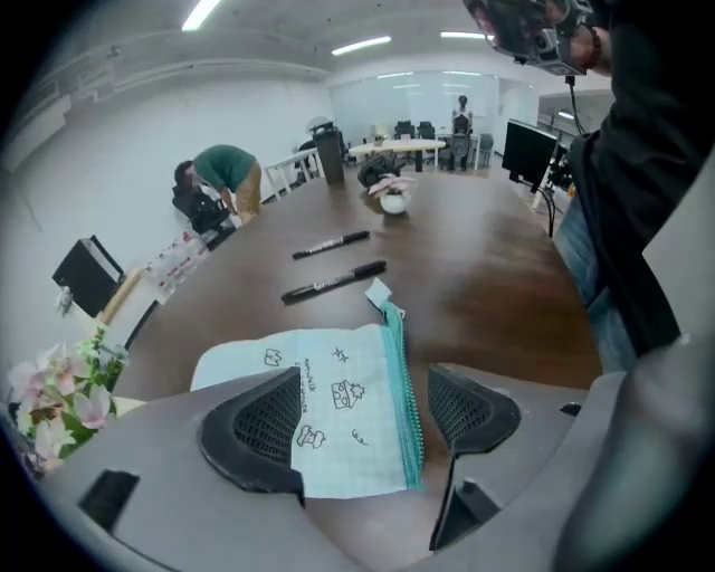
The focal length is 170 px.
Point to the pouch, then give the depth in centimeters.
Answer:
[346,413], 12.3 centimeters

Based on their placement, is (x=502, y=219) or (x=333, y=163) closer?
(x=502, y=219)

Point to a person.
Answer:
(222,172)

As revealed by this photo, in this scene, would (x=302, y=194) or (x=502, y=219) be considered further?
(x=302, y=194)

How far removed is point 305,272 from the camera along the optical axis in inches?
9.99

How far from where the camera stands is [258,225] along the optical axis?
421 mm

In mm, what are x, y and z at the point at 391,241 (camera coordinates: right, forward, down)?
(48, 275, -73)

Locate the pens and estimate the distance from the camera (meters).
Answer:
[332,244], 0.285 meters

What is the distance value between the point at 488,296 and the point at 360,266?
0.171 meters

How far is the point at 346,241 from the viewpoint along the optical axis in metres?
0.289

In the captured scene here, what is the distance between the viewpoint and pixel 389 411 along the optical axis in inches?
4.72

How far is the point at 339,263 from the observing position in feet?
0.841

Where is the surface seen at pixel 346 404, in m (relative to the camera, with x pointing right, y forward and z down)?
(-0.014, 0.128, 0.104)

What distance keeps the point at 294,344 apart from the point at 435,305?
0.164 meters

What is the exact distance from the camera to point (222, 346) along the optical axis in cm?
17.9

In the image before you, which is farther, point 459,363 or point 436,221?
point 436,221

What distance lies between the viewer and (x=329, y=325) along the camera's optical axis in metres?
0.186

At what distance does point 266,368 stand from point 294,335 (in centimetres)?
4.7

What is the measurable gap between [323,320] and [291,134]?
474.8 cm

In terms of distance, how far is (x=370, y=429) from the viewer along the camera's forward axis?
0.112m
